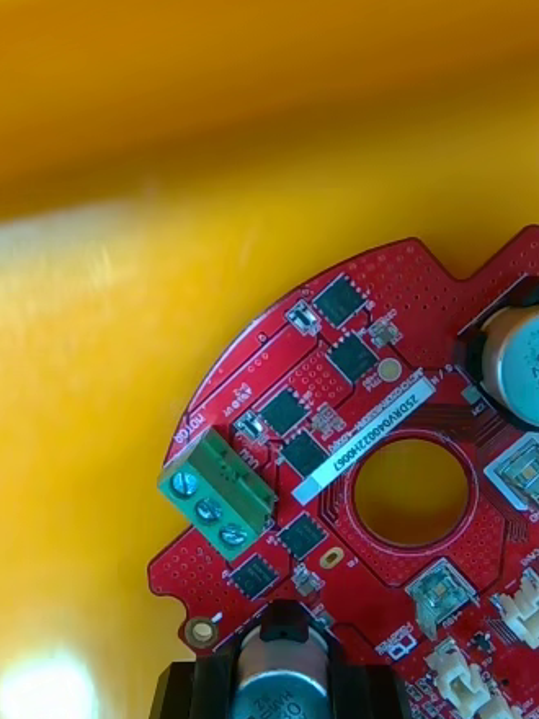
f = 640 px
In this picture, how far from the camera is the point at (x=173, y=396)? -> The point at (x=173, y=396) sits about 11.1 centimeters away.
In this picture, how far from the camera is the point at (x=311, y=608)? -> The camera is 11.0 centimeters from the point at (x=311, y=608).
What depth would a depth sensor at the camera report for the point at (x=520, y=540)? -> Depth: 10.8 centimeters.
